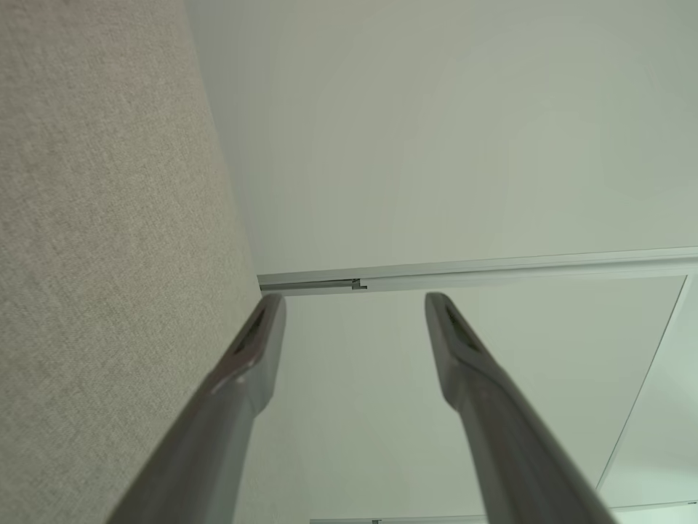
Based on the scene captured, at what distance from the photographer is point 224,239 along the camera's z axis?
33.4 cm

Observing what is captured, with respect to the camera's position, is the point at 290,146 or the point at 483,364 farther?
the point at 290,146

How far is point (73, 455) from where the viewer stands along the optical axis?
0.162 m

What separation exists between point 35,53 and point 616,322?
88.1cm

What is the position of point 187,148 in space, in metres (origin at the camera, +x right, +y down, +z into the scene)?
(-0.124, -0.087, 0.276)

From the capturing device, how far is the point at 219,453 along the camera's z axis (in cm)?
6.4

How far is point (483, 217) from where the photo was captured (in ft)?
1.972

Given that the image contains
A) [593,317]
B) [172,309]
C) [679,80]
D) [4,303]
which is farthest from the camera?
[593,317]

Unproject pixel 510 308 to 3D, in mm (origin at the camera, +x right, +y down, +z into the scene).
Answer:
(314, 93, 695)

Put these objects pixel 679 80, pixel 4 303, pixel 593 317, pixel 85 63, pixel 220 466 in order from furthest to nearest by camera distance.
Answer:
pixel 593 317 → pixel 679 80 → pixel 85 63 → pixel 4 303 → pixel 220 466

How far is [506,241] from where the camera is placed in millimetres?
621

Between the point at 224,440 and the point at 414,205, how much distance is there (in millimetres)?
561

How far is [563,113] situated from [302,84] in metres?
0.385

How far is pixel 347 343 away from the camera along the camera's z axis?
0.759m

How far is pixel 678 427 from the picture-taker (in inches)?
31.96

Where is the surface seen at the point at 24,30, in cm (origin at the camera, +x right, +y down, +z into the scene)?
(-13.5, -9.6, 14.2)

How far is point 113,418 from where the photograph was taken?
0.185 m

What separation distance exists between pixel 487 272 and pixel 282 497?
0.493m

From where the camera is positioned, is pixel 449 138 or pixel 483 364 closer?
pixel 483 364

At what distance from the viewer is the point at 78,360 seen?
0.544 feet

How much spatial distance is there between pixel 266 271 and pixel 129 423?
49.3 cm

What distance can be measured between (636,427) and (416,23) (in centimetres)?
99.8

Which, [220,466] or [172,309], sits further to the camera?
[172,309]
